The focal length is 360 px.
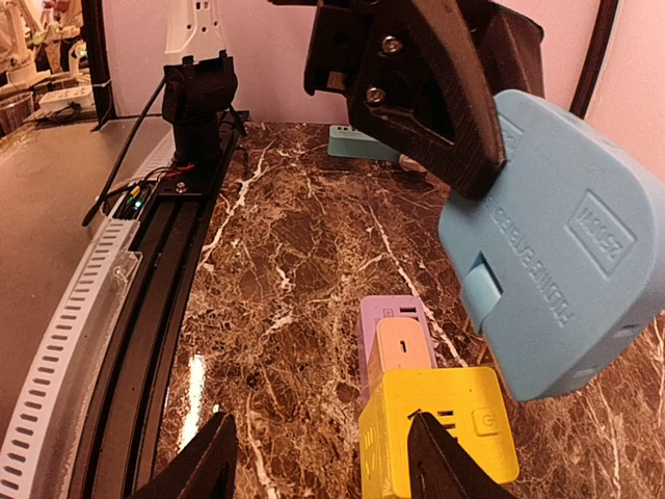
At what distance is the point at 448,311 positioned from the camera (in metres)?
0.303

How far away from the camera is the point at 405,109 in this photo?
12.2cm

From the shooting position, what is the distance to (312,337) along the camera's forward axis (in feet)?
0.897

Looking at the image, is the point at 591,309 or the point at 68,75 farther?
the point at 68,75

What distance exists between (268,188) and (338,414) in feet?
0.948

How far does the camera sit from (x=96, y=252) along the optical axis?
31.9 cm

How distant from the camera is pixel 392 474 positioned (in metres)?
0.118

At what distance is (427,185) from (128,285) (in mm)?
387

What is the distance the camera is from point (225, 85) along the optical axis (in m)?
0.385

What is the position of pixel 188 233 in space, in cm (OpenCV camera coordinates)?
(-14.1, -1.8, 35.6)

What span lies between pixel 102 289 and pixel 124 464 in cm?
16.4

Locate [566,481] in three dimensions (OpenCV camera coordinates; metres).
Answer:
(0.179, 0.169, 0.180)

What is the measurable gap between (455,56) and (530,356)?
7.7 cm

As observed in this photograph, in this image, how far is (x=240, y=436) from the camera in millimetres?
207

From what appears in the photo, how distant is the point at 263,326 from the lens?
27.7 cm

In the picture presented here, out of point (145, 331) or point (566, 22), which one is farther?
point (566, 22)

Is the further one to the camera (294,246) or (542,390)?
(294,246)
